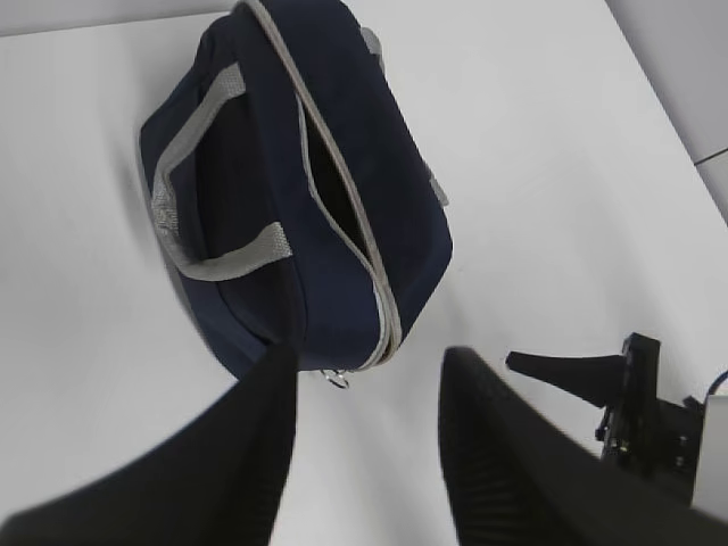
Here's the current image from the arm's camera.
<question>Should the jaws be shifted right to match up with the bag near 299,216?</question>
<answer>No.</answer>
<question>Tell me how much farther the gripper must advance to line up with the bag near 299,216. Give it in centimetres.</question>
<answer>20.3 cm forward.</answer>
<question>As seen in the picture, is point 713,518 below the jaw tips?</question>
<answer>Yes.</answer>
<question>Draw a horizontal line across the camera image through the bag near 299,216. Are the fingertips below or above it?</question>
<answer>Below.</answer>
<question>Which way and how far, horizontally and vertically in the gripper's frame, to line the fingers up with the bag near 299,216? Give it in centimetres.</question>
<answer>4.0 cm left, 2.2 cm down.</answer>
